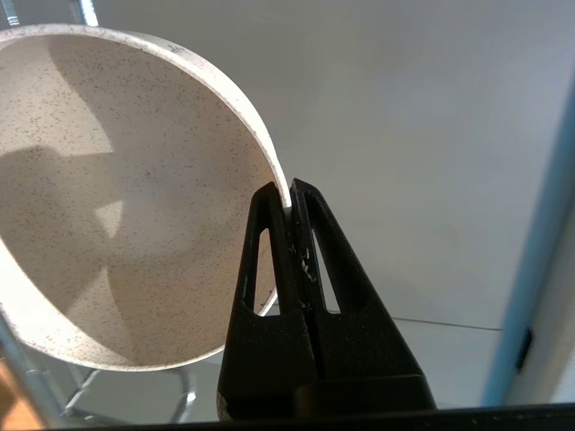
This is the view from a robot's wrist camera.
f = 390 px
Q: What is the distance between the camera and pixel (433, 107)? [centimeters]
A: 20.9 centimeters.
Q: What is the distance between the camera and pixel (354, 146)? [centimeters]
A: 22.9 centimeters.
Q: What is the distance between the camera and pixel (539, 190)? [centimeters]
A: 22.1 centimeters.
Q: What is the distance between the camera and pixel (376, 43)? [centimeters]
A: 19.8 centimeters.
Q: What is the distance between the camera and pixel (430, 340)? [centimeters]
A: 29.4 centimeters.
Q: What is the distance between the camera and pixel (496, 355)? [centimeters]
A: 29.1 centimeters.
